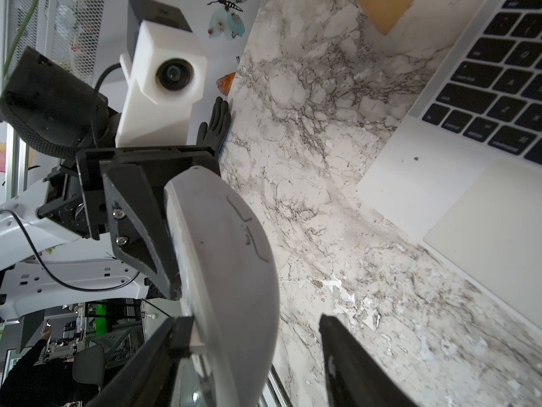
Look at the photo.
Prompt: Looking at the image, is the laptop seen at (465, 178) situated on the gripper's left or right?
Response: right

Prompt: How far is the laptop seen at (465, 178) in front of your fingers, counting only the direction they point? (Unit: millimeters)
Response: 126 millimeters

